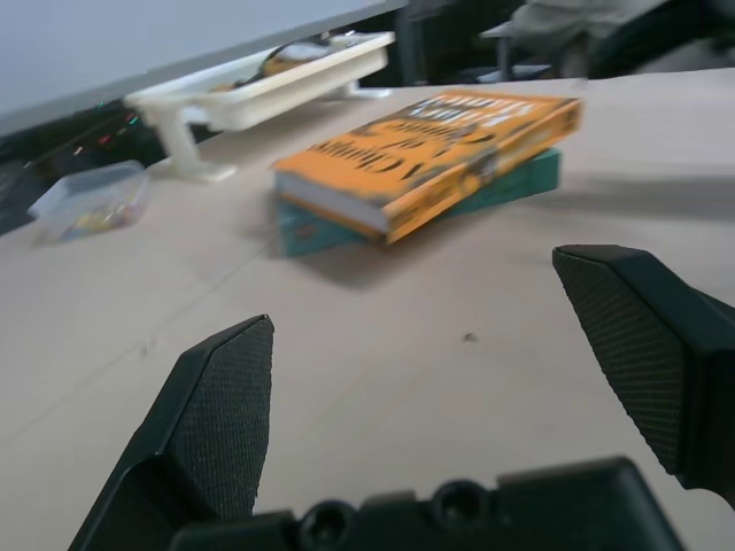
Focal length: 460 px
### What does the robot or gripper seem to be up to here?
It seems to be handling or stacking books.

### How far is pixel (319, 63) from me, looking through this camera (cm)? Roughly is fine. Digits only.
58

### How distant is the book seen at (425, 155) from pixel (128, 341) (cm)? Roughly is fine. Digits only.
25

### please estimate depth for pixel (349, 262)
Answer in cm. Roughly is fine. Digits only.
33

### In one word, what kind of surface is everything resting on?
Table

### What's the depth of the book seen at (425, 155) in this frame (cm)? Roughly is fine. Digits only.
34

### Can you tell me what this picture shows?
An open black gripper faces an orange book lying on top of a teal one on a pale tabletop, with a clear plastic container and a white tray behind.

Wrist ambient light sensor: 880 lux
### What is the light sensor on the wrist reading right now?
880 lux

